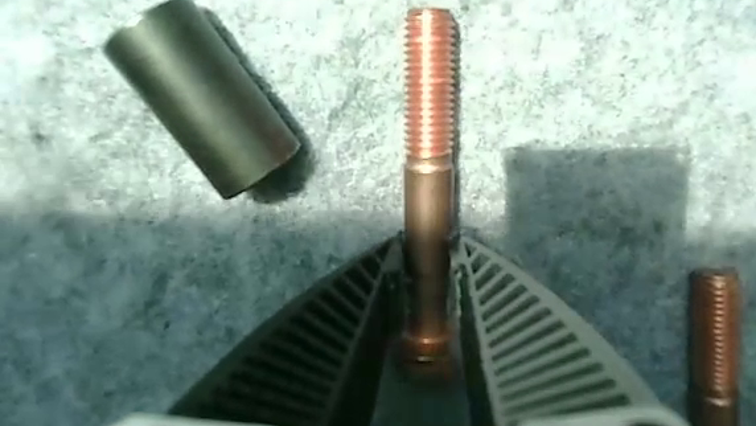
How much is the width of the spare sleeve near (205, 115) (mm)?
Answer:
I'd estimate 18 mm.
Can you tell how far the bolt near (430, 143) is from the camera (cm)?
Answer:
Around 11.8 cm.
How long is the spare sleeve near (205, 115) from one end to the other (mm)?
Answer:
That's around 34 mm.
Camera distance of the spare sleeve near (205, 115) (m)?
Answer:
Somewhere near 0.106 m.
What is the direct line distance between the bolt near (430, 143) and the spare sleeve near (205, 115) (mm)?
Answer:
approx 42 mm
